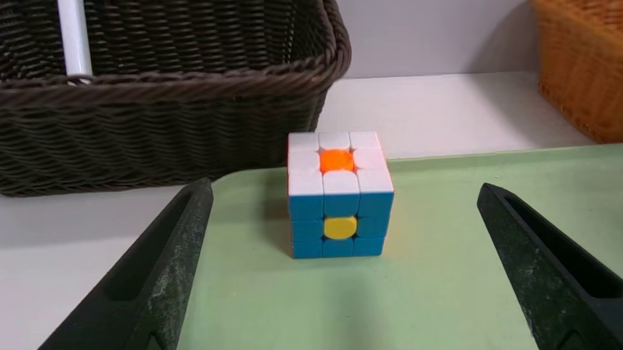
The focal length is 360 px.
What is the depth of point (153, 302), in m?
0.075
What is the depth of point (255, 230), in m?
0.240
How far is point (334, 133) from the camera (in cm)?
22.2
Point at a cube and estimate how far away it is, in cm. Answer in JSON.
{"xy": [339, 194], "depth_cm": 18.5}
